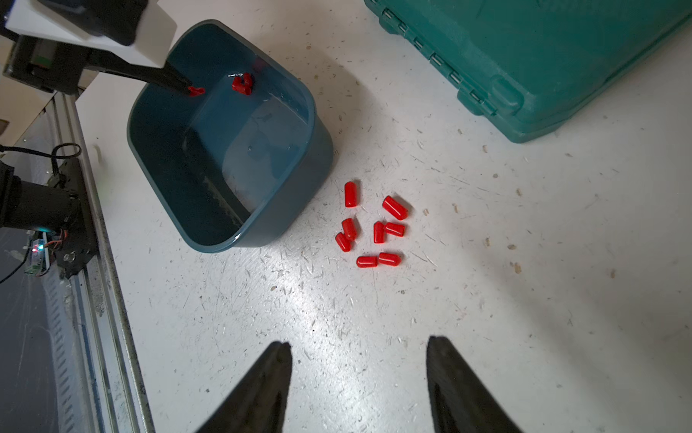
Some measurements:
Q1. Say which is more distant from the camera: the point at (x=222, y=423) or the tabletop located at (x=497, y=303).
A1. the tabletop located at (x=497, y=303)

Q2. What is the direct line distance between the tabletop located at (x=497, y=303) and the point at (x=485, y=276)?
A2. about 0.019 metres

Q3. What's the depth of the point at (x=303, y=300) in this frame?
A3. about 0.248 metres

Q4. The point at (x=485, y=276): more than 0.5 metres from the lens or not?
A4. no

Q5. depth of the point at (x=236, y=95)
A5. about 0.334 metres

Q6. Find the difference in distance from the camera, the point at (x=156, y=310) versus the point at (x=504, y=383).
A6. about 0.136 metres

